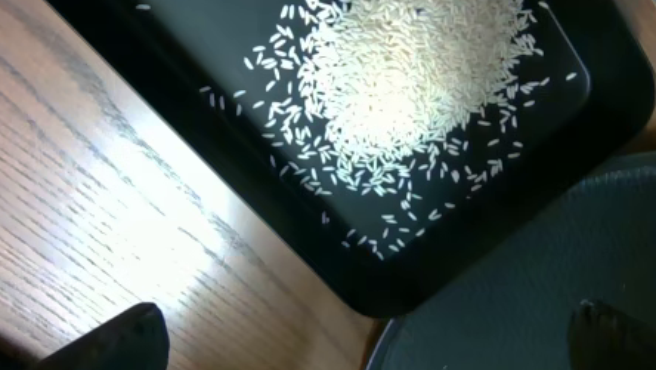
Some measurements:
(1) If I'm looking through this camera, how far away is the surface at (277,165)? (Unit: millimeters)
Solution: 260
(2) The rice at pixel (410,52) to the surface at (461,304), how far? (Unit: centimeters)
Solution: 15.7
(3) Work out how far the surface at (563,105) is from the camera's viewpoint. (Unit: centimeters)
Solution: 25.9
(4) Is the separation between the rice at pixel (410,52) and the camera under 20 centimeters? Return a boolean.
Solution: false
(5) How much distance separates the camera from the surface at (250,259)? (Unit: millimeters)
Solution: 281
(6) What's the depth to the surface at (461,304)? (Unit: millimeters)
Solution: 296
